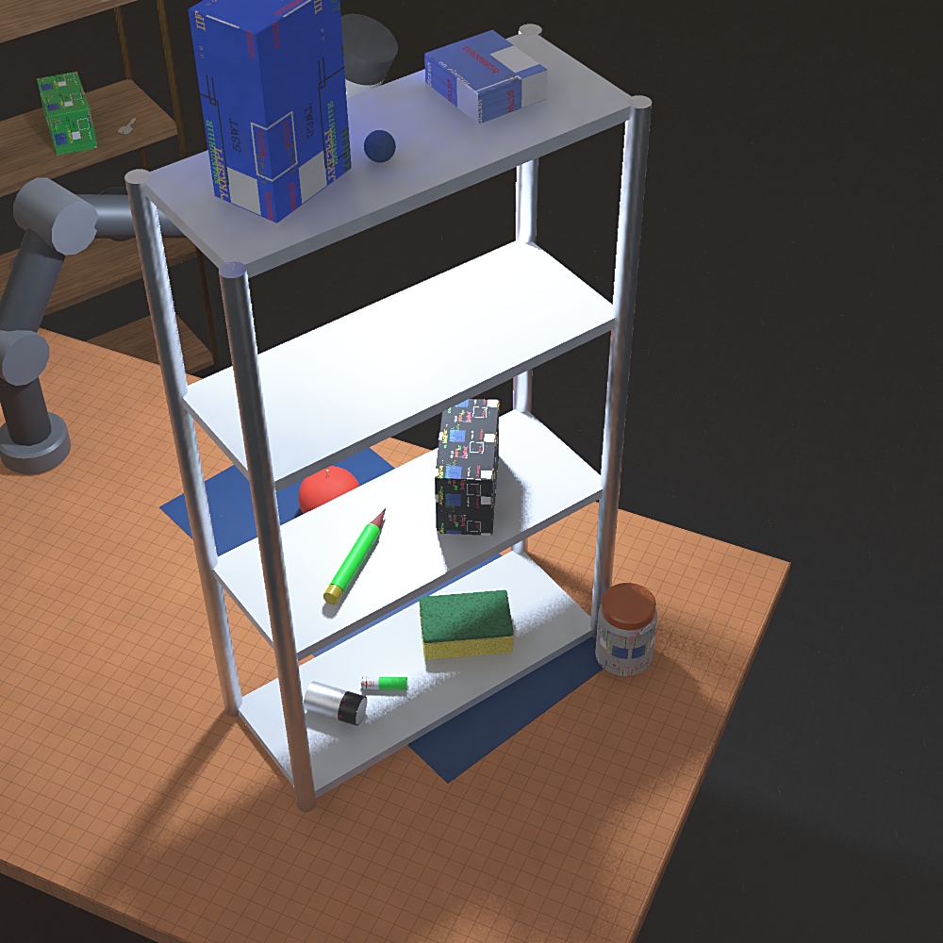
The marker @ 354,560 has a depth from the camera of 5 ft.
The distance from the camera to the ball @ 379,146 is 4 ft.
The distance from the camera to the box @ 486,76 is 4 ft.
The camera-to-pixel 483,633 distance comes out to 6 ft.
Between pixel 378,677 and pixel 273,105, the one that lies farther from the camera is pixel 378,677.
